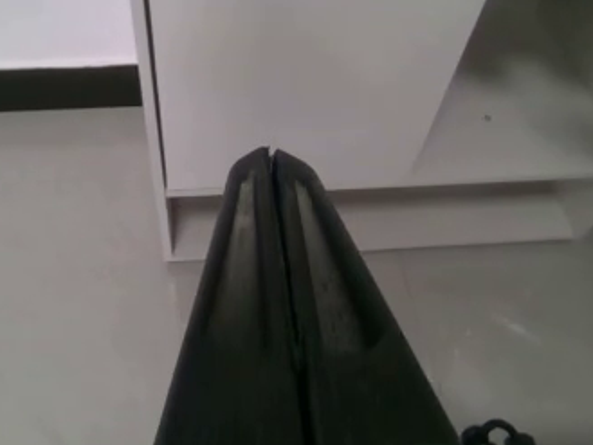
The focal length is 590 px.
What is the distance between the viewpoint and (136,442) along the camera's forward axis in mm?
486

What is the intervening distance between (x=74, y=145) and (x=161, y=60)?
32.0cm

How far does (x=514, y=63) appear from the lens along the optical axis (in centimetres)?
60.4

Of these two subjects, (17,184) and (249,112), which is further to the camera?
(17,184)

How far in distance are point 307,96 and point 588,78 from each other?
323 mm

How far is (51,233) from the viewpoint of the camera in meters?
0.58

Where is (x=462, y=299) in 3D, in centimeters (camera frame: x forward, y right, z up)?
(60.9, 16.0, -7.5)

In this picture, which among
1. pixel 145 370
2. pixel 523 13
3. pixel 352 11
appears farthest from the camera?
pixel 523 13

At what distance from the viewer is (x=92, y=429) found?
0.48 meters

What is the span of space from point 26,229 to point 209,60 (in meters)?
0.32

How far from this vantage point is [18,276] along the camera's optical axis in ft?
1.80

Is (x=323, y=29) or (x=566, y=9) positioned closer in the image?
(x=323, y=29)

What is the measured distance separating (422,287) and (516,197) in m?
0.15

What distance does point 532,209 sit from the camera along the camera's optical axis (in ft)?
2.17

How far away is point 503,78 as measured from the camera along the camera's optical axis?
0.59m

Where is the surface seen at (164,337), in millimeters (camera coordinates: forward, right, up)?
(540, -123, -106)

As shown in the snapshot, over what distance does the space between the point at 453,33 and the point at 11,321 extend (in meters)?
0.44

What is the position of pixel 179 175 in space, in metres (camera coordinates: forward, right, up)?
(0.461, -0.094, 0.038)

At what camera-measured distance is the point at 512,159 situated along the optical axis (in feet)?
1.79

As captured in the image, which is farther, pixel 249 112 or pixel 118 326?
pixel 118 326

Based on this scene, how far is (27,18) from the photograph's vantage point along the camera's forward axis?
568 mm

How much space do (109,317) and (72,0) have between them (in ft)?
1.04

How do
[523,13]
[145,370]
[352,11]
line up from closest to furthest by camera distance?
1. [352,11]
2. [145,370]
3. [523,13]
